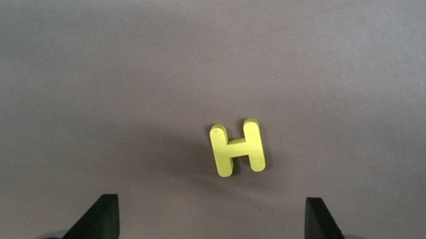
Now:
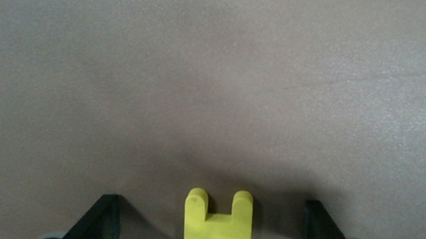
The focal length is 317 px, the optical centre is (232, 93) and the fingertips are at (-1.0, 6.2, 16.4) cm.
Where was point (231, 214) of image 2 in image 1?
[244, 135]
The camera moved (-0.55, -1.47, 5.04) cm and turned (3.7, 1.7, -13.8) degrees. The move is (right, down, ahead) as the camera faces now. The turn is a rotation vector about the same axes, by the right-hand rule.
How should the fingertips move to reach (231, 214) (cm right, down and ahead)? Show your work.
Match in image 1: (244, 135)
Lens distortion: small
With the camera's turn undone = (244, 135) rotated by (-3.7, -1.7, 13.8) degrees = (222, 156)
Parallax in y = 156 - 214 = -58 px
Pixels from centre = 156 - 93 = 63 px
Depth = (focal length · move down - pixels from centre · move ahead) / parallax = (317 · (-1.47) - 63 · 5.04) / (-58) = (-465.99 - 317.52) / (-58) = -783.51 / (-58) = 13.5 cm
Right of the camera = (x - centre x) · depth / focal length = (231 - 232) · 13.5 / 317 = 0.0 cm
Down from the camera = (y - centre y) · depth / focal length = (214 - 93) · 13.5 / 317 = 5.2 cm
Offset = (right, down, depth) - fingertips = (0.0, 5.2, 13.5) - (-1.0, 6.2, 16.4) = (1.0, -1.0, -2.9) cm
Between the fingers? maybe
